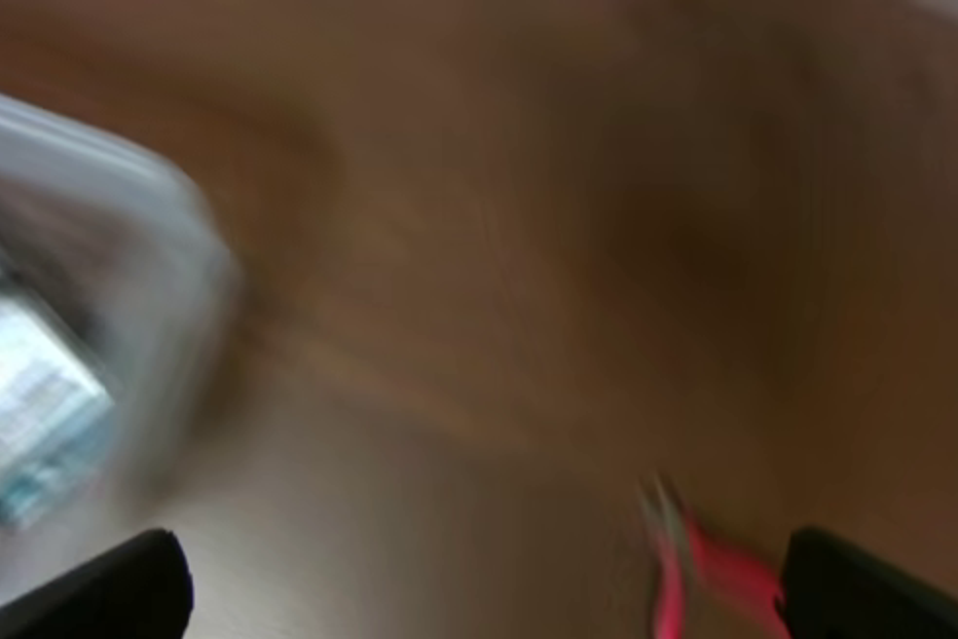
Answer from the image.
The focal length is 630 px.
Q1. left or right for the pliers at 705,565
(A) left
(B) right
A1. (B)

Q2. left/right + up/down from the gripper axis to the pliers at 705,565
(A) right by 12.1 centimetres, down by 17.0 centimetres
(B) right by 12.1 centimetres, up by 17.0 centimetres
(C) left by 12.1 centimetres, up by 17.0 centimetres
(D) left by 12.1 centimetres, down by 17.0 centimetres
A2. (A)

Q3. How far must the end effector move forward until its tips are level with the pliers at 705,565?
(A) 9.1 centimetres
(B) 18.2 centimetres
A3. (B)

